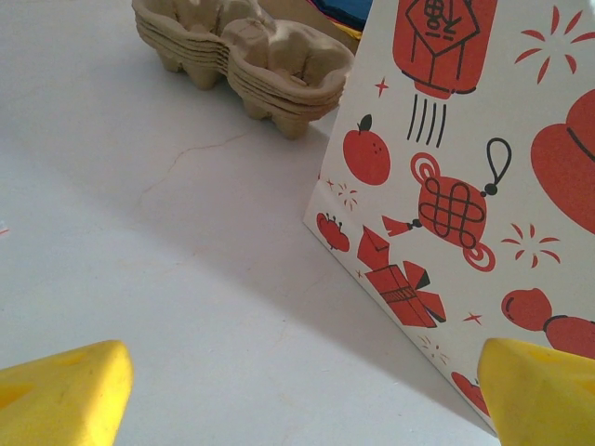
Query: How much distance separates the camera from the spot at (391, 16), in centimetres? Format: JSON
Result: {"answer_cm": 15.7}
Query: Nearer to camera: the spot at (542, 414), or the spot at (581, 321)? Format: JSON
Result: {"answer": "spot at (542, 414)"}
Query: i need the depth for the spot at (490, 261)
I need it in centimetres. Format: JSON
Result: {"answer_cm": 17.1}
Query: Estimate depth: the spot at (369, 370). I need it in centimetres. Format: JSON
Result: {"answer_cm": 24.9}
Query: What's the 3D distance the spot at (542, 414) to the spot at (391, 16), in centimetres? Format: JSON
Result: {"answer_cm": 15.4}
Query: How much more remote from the camera is the spot at (271, 26) than the spot at (161, 239), in centimetres? Format: JSON
Result: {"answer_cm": 7.7}
Query: If you stretched a string from the spot at (369, 370) straight to the spot at (490, 261), how long would it be, in centimetres? Format: JSON
Result: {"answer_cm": 12.1}
